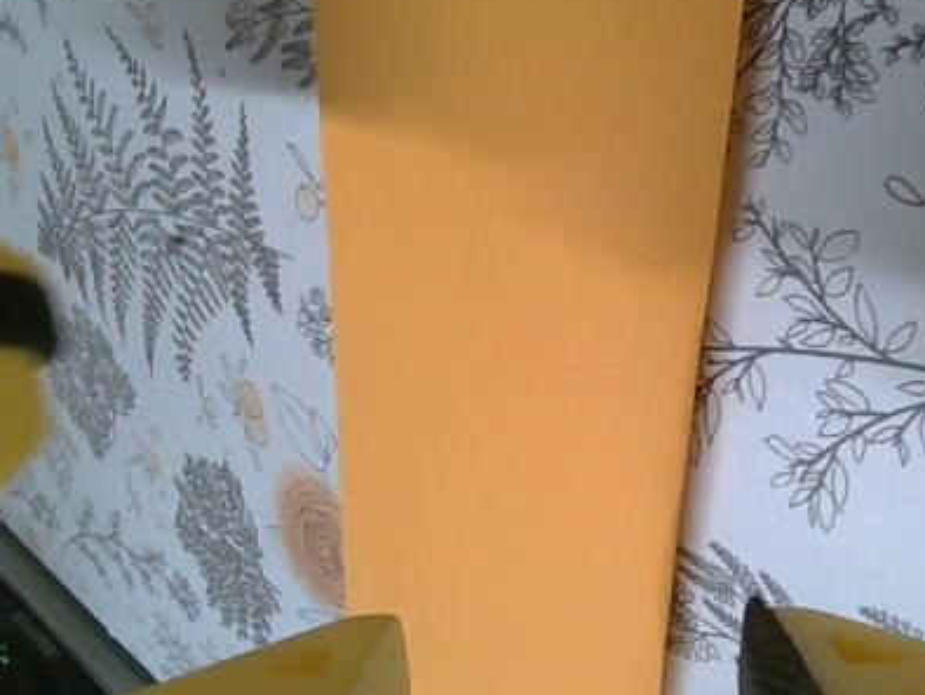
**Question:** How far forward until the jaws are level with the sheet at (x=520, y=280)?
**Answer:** Estimated 7.8 centimeters.

